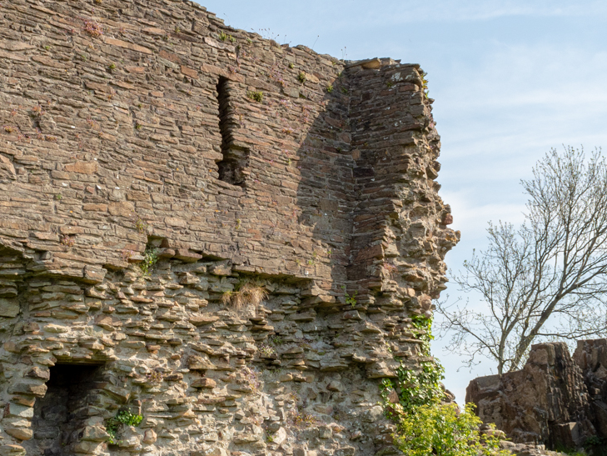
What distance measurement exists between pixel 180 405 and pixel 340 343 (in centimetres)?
257

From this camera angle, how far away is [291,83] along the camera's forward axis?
12.7 m

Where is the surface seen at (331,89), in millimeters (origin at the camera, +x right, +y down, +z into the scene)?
(349, -1781, 13298)

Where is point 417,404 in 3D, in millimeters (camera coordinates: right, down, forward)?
(1385, 2170, 12632)

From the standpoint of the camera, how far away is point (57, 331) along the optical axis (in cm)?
944

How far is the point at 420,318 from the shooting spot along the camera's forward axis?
13.1 meters

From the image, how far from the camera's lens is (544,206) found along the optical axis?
26.8 meters

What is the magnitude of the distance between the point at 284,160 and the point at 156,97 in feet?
6.54

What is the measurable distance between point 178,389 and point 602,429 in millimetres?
7819

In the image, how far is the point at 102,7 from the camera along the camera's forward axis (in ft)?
35.2

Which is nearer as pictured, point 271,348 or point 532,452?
point 271,348

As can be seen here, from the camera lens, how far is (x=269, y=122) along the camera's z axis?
12.3 meters

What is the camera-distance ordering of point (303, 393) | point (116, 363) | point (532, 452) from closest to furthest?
point (116, 363) → point (303, 393) → point (532, 452)

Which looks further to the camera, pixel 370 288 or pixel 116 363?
pixel 370 288

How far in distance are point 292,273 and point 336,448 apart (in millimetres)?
2121

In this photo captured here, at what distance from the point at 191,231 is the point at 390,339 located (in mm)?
3156

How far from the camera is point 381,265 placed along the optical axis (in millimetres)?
12599

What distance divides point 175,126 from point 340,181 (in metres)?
2.65

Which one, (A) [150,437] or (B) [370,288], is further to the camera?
(B) [370,288]

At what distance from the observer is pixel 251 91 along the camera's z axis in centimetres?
1219

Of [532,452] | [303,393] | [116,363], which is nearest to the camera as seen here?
[116,363]

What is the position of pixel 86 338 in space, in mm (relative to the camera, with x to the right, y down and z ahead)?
(-2102, 1065, 9636)

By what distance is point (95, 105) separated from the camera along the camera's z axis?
33.9 ft
